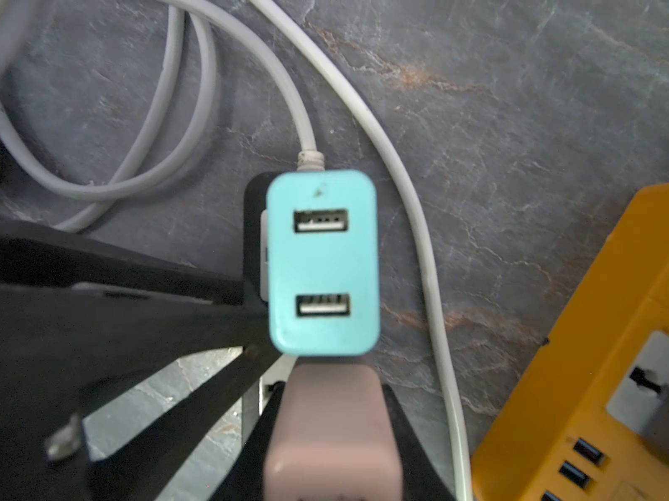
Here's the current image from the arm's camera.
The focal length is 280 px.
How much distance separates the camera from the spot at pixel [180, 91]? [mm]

about 142 millimeters

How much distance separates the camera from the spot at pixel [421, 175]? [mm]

about 138 millimeters

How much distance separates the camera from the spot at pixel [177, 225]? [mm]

about 143 millimeters

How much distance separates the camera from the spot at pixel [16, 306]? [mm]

about 51 millimeters

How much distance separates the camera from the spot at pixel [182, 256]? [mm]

about 143 millimeters

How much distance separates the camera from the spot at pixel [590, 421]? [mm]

about 107 millimeters

